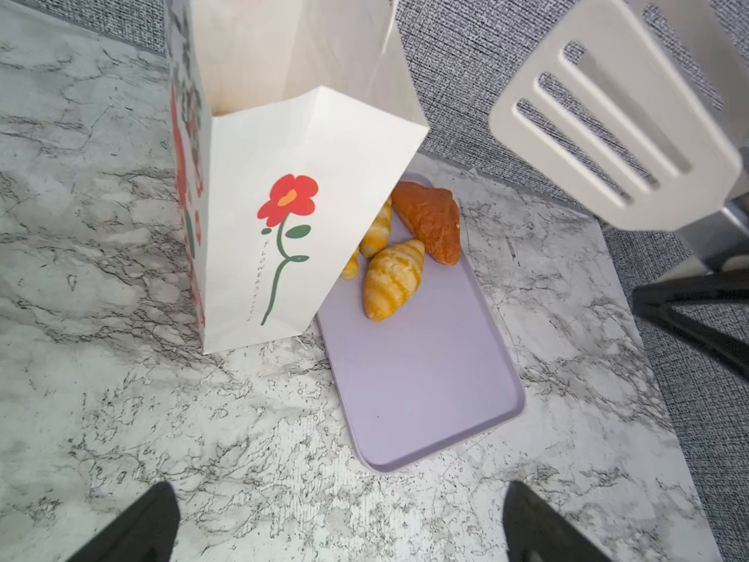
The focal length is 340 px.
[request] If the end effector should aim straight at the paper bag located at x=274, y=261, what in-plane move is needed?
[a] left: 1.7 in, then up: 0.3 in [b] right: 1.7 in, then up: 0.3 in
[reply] [a]
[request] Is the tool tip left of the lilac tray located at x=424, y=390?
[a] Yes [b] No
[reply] [a]
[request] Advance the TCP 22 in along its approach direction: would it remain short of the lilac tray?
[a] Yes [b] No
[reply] [b]
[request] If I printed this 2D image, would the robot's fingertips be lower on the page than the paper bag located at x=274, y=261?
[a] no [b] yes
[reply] [b]
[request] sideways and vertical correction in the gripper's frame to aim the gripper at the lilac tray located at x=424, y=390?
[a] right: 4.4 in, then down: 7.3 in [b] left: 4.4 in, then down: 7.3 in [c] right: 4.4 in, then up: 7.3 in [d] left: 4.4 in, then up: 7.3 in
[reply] [a]
